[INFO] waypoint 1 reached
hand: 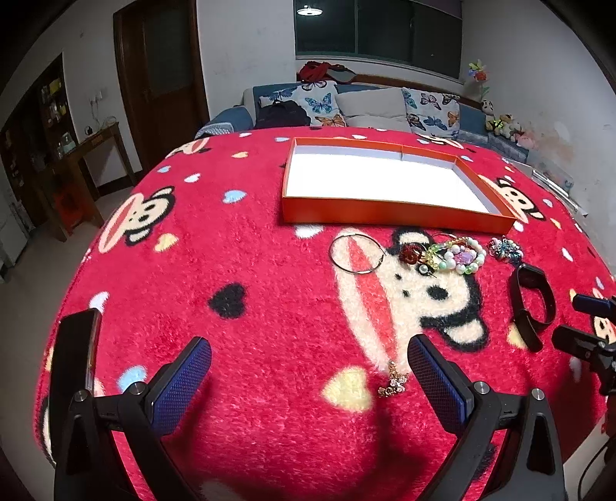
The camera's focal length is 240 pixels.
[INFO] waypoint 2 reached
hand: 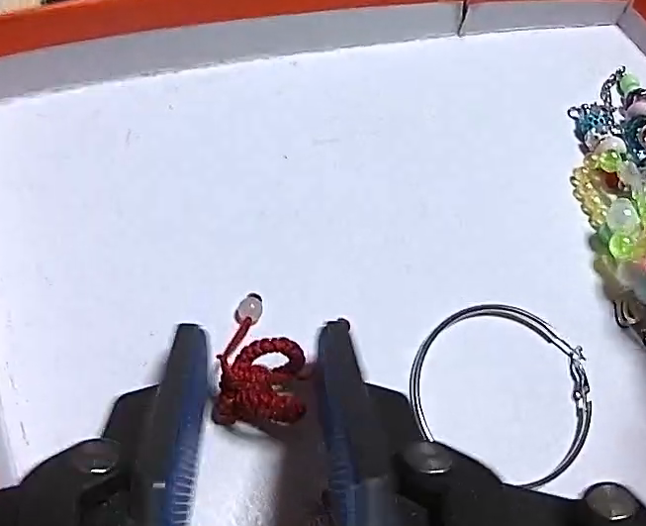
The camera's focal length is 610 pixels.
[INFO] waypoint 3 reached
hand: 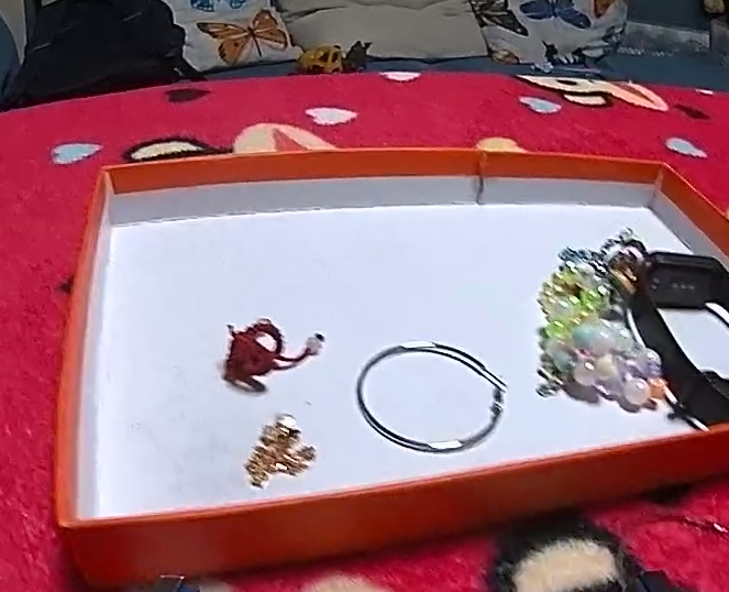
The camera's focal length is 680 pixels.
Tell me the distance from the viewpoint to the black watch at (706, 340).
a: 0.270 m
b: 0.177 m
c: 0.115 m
a
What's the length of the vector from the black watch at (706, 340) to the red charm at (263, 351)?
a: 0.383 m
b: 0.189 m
b
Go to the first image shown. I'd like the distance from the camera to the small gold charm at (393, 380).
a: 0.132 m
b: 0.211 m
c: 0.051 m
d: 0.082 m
a
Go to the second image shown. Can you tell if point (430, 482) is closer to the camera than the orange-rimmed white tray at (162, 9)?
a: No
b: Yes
b
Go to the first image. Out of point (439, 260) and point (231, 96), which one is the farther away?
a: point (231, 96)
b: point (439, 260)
a
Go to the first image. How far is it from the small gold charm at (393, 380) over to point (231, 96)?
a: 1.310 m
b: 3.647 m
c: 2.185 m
c
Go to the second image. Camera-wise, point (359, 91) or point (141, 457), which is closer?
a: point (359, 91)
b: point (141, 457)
b
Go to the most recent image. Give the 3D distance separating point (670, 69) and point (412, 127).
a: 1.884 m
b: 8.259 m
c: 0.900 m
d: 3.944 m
a
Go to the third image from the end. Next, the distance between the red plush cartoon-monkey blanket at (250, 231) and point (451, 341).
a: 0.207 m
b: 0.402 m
a
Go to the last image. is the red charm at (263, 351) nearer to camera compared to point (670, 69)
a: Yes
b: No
a
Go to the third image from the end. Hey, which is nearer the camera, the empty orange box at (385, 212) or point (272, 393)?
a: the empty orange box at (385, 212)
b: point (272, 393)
b
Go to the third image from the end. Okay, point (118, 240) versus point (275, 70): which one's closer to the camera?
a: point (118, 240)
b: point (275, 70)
a
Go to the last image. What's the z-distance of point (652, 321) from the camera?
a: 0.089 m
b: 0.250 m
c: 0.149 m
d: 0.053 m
b
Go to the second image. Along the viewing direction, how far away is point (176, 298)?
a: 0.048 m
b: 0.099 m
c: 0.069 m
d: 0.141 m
d
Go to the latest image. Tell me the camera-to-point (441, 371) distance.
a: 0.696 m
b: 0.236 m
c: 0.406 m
b
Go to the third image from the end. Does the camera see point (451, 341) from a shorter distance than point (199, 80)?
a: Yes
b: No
a
